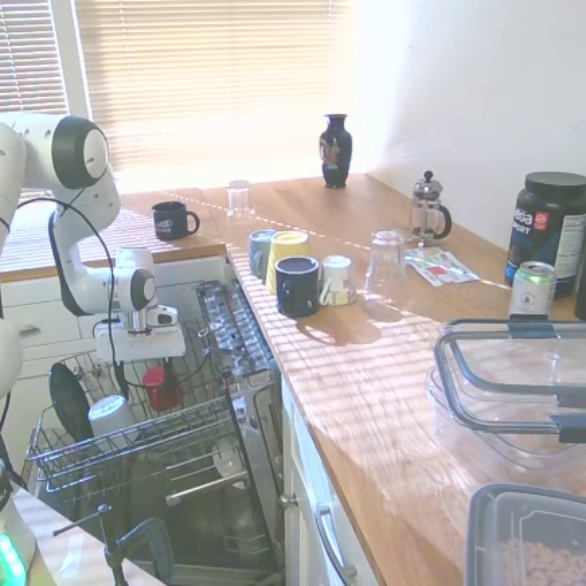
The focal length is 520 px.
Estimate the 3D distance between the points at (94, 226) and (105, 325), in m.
0.345
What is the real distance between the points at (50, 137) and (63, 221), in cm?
23.4
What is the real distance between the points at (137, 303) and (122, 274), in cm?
6.4
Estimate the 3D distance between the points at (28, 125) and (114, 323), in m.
0.568
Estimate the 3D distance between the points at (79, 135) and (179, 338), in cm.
59.1
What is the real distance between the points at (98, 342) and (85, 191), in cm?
43.9
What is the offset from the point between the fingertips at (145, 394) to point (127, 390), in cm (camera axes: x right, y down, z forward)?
-4.0, -1.3, -1.7
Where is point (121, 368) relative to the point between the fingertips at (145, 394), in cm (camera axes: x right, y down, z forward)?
-5.0, -6.4, -2.5
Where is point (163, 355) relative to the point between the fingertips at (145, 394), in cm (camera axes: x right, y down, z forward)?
4.3, -9.4, -1.7
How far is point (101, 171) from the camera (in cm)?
74.3
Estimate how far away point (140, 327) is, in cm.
115.0
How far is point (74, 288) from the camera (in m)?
1.044
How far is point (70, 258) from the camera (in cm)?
100.1
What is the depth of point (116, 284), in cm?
104.4
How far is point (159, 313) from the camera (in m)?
1.161
